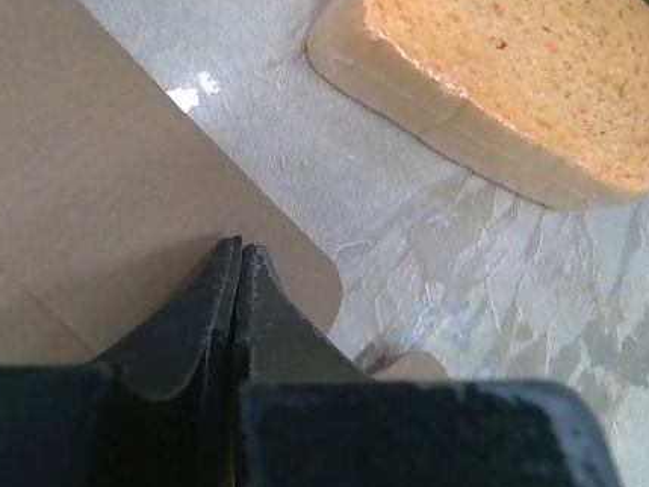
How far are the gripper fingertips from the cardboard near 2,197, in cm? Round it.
6cm
